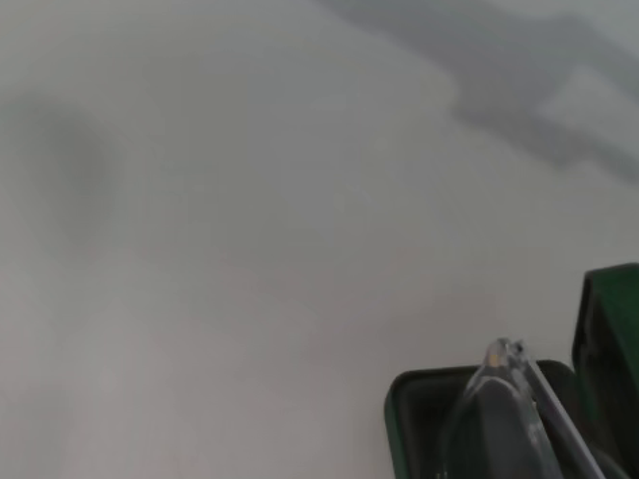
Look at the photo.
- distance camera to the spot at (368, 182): 0.333 metres.
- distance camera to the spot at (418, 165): 0.340 metres.
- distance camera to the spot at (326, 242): 0.314 metres.
